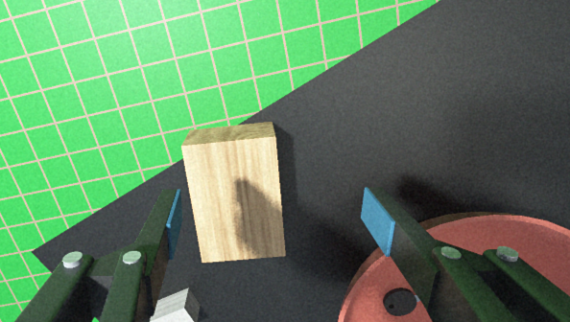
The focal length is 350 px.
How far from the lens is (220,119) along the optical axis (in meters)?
0.211

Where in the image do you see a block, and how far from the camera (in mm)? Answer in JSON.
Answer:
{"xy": [235, 192], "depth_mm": 198}

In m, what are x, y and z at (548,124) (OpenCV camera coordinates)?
(0.156, -0.024, 0.234)

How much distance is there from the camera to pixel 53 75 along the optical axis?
0.622ft

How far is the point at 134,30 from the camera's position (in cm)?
18.6

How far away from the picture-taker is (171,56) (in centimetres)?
19.4

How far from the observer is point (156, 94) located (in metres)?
0.201

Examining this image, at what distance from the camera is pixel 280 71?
204mm

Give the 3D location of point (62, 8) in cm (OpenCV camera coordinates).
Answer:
(-12.5, -8.6, 17.7)

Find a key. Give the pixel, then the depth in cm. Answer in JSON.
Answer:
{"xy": [400, 301], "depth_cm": 26.7}

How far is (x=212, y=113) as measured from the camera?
209mm

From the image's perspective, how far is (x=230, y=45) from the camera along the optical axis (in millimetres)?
195

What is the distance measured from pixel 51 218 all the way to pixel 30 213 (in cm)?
1.5
